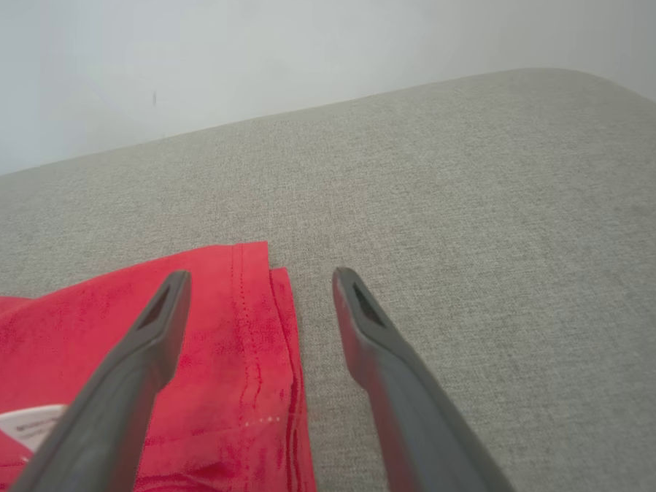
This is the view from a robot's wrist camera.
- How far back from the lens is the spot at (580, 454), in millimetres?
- Somewhere near 121 millimetres.
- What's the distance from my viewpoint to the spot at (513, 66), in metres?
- Approximately 0.519 metres.
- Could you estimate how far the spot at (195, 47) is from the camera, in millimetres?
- Roughly 448 millimetres.
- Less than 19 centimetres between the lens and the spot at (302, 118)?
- No
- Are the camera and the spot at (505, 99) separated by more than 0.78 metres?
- No
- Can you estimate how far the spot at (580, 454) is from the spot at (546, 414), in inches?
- They're about 0.6 inches apart.
